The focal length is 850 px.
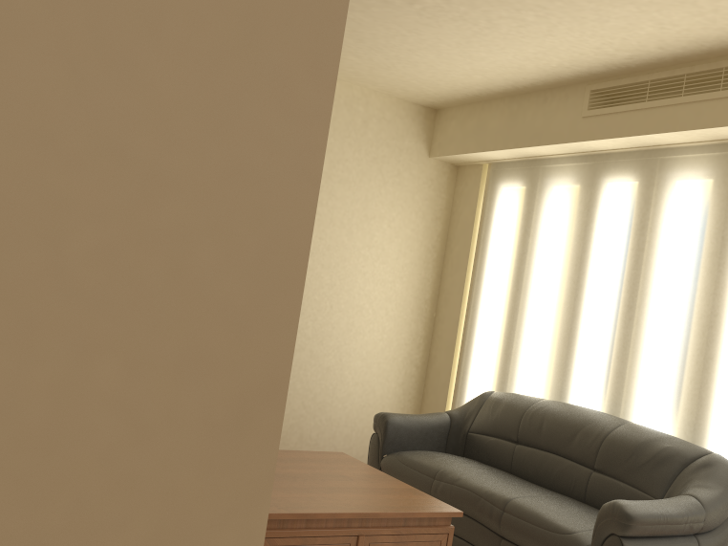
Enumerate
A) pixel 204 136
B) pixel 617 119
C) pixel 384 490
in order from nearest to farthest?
pixel 204 136 < pixel 384 490 < pixel 617 119

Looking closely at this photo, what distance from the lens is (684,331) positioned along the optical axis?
4.86 metres

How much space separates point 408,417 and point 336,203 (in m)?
1.82

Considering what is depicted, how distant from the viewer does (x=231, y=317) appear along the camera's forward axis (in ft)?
1.88

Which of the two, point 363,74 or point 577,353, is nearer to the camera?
point 577,353

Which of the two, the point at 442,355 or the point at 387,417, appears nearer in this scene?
the point at 387,417

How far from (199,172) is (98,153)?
0.06 metres

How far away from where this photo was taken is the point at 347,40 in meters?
5.47

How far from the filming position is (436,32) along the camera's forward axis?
5.01 metres

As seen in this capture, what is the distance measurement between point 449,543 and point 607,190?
273 cm

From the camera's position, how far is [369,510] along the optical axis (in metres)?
3.70

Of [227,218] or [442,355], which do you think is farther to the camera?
[442,355]

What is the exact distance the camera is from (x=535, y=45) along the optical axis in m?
4.93

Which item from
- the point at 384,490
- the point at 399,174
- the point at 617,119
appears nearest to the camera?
the point at 384,490

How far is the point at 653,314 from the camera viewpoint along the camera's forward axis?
5.08 m

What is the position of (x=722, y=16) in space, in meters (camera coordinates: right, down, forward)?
(1.73, -1.24, 4.03)

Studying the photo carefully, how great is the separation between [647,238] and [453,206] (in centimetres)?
218

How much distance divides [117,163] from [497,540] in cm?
430

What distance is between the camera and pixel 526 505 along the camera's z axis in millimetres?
4377

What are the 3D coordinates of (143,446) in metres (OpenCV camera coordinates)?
(-0.14, 0.11, 0.55)

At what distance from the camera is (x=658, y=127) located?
16.1ft

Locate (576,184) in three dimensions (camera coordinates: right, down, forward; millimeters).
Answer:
(1476, -617, 5823)

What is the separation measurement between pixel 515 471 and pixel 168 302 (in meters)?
4.99
